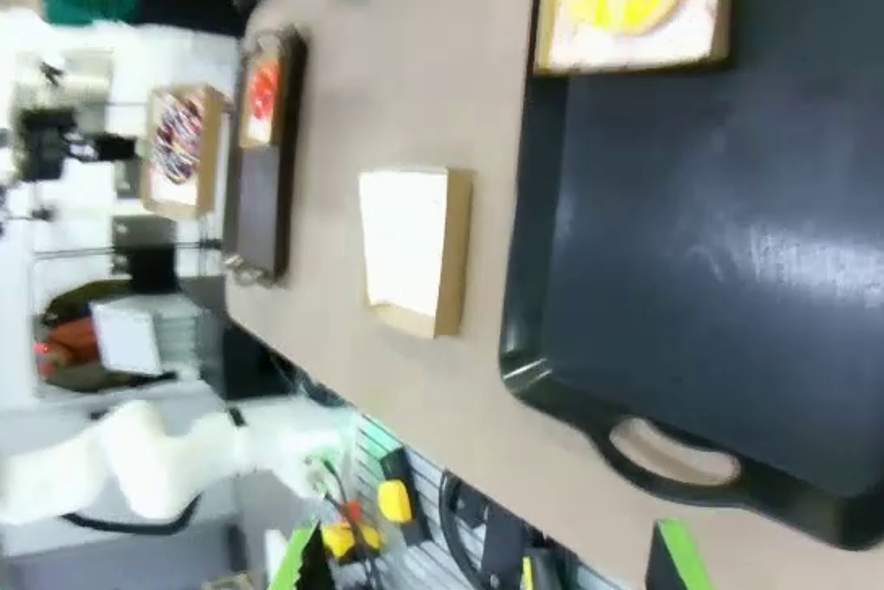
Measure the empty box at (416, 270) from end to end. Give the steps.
Real size ≈ 14.8 cm
Opposite edges: (416, 168), (416, 335)
Size in pixels = 335 - 168 = 167 px
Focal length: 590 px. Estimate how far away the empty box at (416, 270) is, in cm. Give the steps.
Depth = focal length · real size / size in pixels = 590 · 14.8 / 167 = 52.3 cm
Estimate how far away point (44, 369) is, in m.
3.008
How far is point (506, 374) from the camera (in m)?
0.422
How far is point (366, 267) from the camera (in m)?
0.621
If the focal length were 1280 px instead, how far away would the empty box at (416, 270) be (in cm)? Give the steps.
Depth = focal length · real size / size in pixels = 1280 · 14.8 / 167 = 113.4 cm
